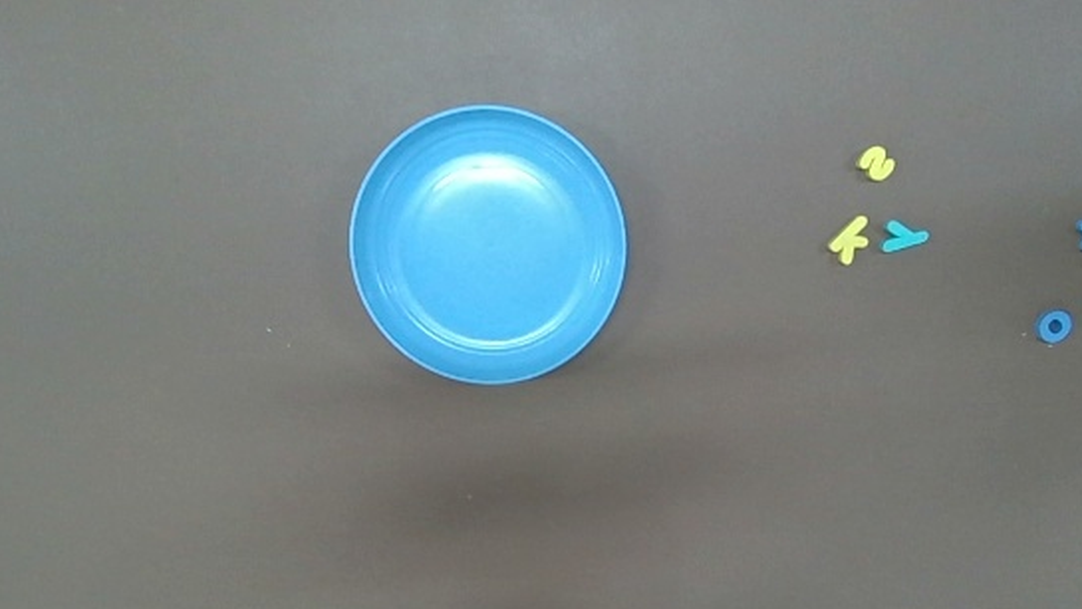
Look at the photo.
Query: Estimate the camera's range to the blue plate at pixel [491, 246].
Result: 56.9 cm.
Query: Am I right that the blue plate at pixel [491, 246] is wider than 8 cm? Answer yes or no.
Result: Yes.
